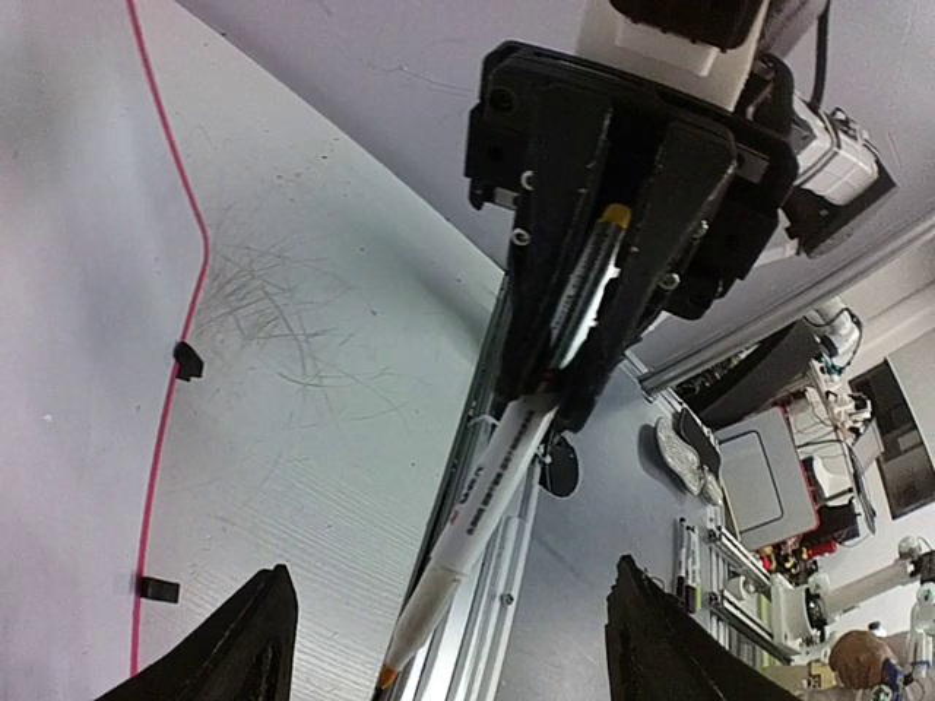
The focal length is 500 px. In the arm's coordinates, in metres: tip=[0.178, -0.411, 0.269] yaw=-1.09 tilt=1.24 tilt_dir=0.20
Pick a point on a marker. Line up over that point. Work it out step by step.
Marker: at (494, 478)
Spot straight below the gripper: (191, 628)
Offset right in the picture: about -0.001 m
Offset up in the picture: about 0.023 m
Picture right, in the arm's axes = (cos(yaw), sin(yaw)) = (cos(-1.09), sin(-1.09)) = (0.462, -0.887)
Picture up, in the arm's axes = (-sin(yaw), cos(yaw)) = (0.887, 0.462)
Move = offset right * picture right + offset up * picture up = -0.001 * (0.462, -0.887) + 0.023 * (0.887, 0.462) = (0.020, 0.012) m
New position = tip + move = (0.178, -0.411) + (0.020, 0.012) = (0.198, -0.399) m
Length of the move = sqrt(0.020^2 + 0.012^2) = 0.023 m
Already lined up (within 0.02 m)? 0.023 >= 0.02, so no
